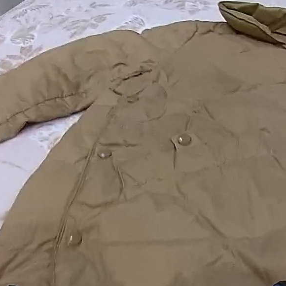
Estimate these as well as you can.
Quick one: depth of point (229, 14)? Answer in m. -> 0.478 metres.
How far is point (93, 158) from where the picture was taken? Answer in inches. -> 10.7 inches.
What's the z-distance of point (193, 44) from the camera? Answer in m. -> 0.433 metres.
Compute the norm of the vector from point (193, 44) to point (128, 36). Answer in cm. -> 10.8 centimetres.
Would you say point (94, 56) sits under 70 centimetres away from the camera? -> Yes.
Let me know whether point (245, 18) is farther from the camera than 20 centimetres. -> Yes.
